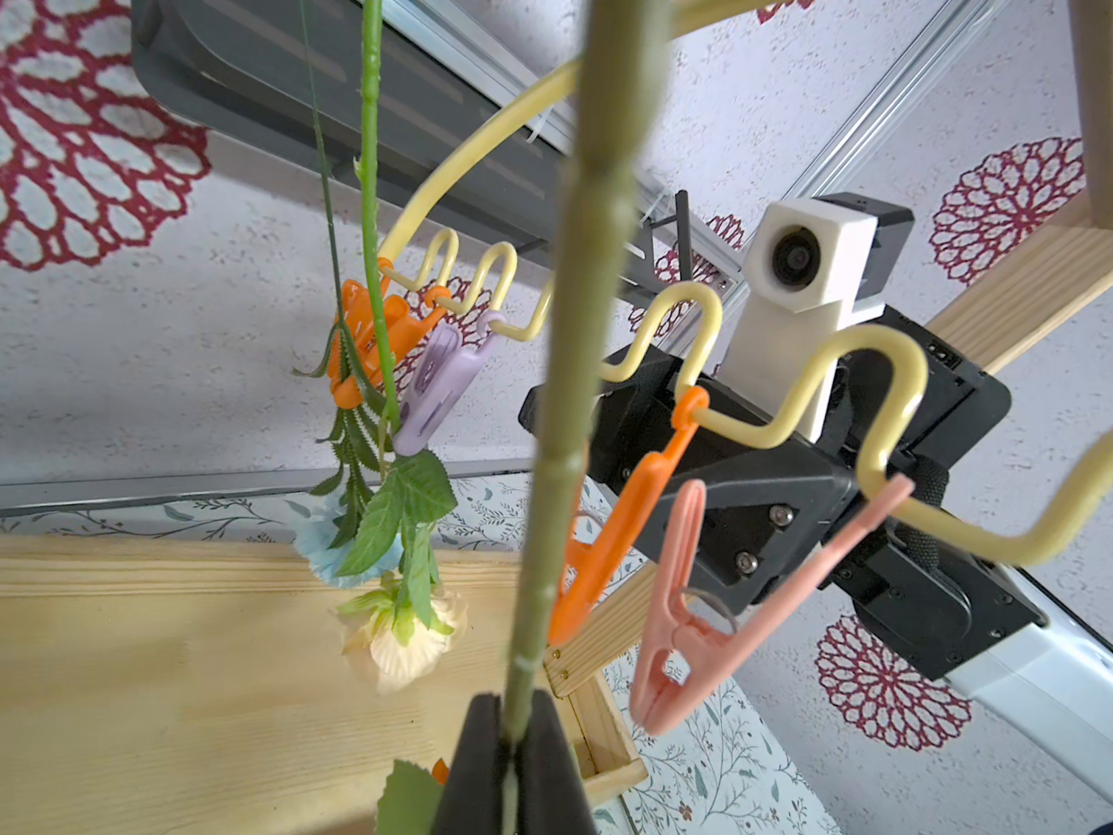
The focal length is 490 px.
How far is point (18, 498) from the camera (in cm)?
38.1
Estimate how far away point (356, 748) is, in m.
0.386
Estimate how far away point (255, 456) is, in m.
0.511
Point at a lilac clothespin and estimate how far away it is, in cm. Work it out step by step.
Location: (451, 363)
Endpoints: (394, 448), (460, 343)
Size in the image = sqrt((460 - 394)^2 + (448 - 343)^2) = 124 px
Physical size ≈ 5.4 cm
Depth = focal length * physical size / size in the image = 490 * 5.4 / 124 = 21.3 cm
